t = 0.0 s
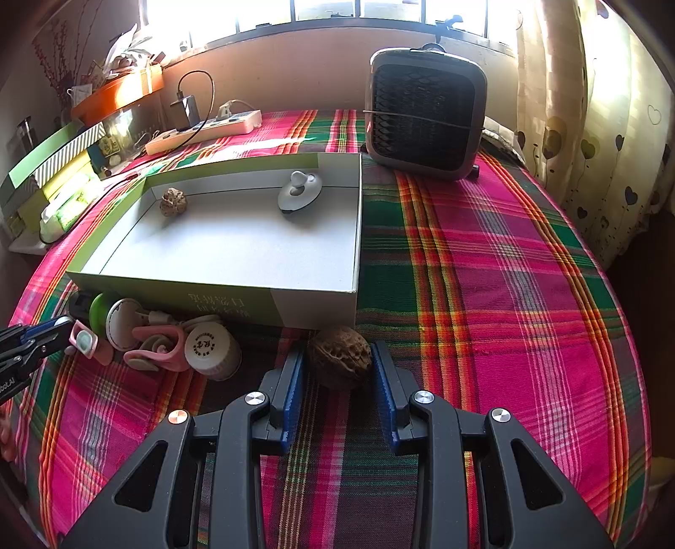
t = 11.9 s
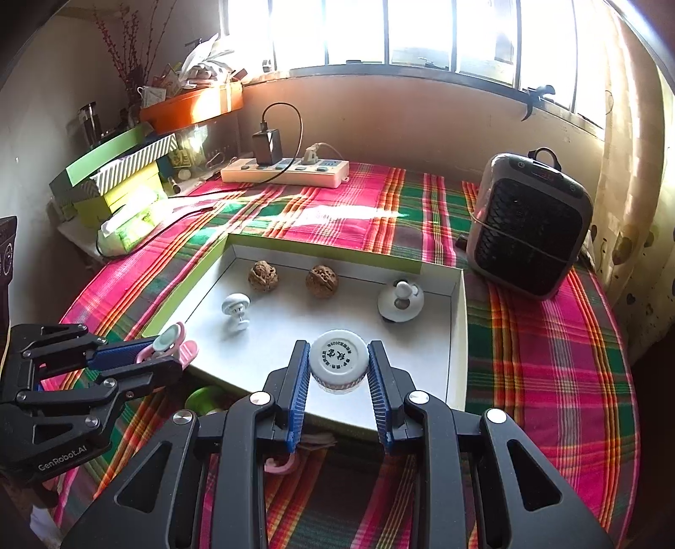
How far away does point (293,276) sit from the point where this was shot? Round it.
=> 10 inches
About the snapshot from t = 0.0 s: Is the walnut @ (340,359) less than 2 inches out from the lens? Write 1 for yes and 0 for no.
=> 0
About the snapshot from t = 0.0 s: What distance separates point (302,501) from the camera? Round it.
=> 3 inches
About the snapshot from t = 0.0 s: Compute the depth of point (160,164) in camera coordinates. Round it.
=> 13 inches
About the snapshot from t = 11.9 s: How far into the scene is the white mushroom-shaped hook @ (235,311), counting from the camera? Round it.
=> 8 inches
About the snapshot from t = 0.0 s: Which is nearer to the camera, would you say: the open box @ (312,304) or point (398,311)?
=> the open box @ (312,304)
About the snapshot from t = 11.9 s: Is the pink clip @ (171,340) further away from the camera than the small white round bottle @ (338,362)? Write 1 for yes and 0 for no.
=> 1
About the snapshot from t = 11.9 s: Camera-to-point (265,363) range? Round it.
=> 8 inches
